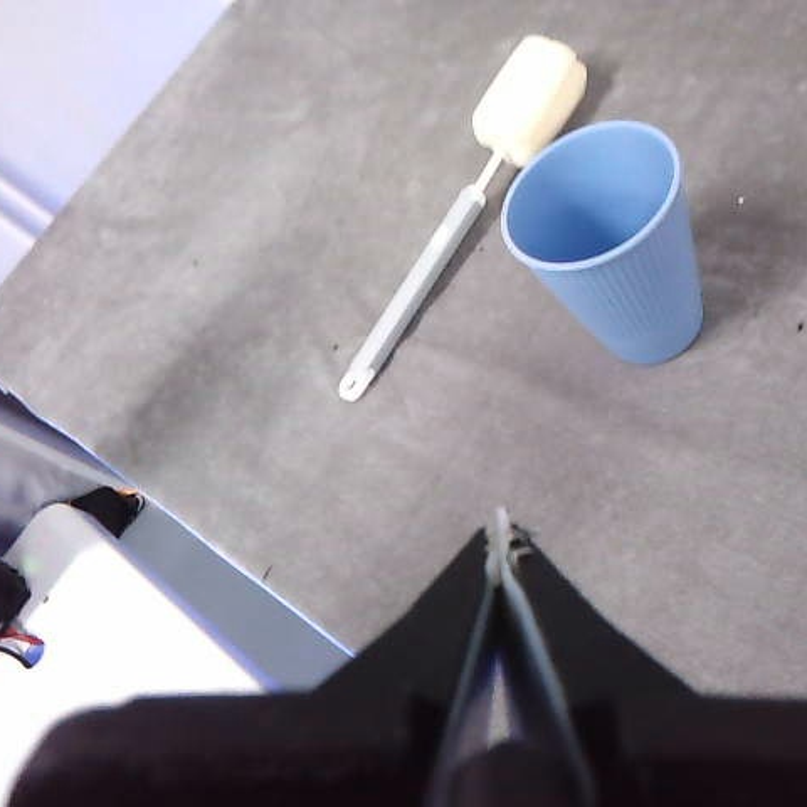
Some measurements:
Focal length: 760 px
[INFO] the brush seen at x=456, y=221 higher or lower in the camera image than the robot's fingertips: higher
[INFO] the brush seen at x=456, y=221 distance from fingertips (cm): 40
